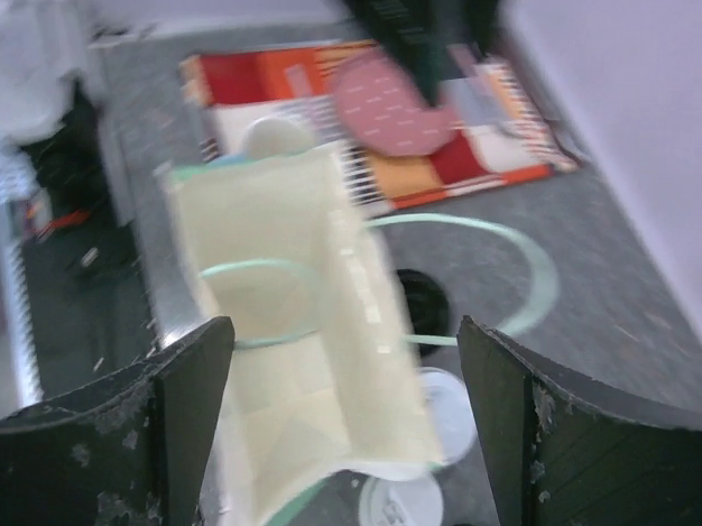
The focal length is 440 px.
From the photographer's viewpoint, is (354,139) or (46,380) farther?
(354,139)

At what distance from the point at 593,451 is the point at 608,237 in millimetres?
707

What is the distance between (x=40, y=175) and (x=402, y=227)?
1.327ft

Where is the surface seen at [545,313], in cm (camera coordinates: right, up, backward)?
(26.4, -6.8, -59.3)

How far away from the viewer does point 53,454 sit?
0.057 m

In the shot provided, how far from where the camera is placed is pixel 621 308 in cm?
62.6

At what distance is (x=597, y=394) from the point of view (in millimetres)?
82

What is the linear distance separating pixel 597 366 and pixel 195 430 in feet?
1.987

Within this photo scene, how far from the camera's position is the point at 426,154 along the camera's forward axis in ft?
2.033

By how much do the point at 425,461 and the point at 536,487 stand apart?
157 mm

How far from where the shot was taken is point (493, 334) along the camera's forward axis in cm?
12.0

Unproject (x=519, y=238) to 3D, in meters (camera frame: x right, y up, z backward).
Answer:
(0.243, 0.036, -0.630)

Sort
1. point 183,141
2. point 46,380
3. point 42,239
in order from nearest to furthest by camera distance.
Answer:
1. point 46,380
2. point 42,239
3. point 183,141

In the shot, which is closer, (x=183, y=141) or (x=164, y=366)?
(x=164, y=366)

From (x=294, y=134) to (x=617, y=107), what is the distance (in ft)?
1.795

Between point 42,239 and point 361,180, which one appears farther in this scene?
point 361,180

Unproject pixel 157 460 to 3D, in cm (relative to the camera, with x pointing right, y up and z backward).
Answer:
(-3.9, -4.0, -8.8)

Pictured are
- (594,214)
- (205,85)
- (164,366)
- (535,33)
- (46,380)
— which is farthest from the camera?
(535,33)

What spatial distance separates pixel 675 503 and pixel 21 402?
517mm

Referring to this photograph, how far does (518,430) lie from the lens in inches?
3.73

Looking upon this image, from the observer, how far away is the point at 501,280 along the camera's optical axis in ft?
1.954

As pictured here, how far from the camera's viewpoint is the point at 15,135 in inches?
14.26

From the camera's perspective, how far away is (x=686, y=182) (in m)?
0.633
